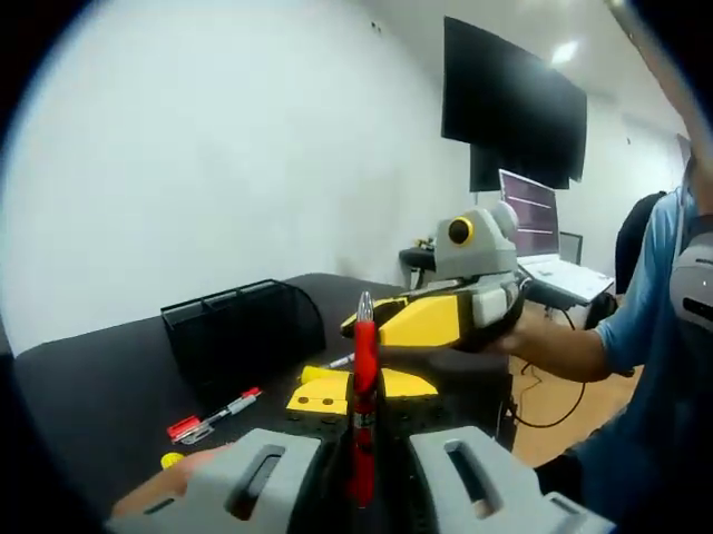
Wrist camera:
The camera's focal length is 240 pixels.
more remote of the surface at (380, 174) and the surface at (457, 275):
The surface at (380, 174).
the surface at (353, 254) z-depth:
1.078 m.
estimated depth of the surface at (213, 298):
0.325 m.
deeper object, the surface at (515, 193) vs the surface at (363, 456):
The surface at (515, 193).
real distance the surface at (496, 378) to the surface at (363, 456):
0.260 m.
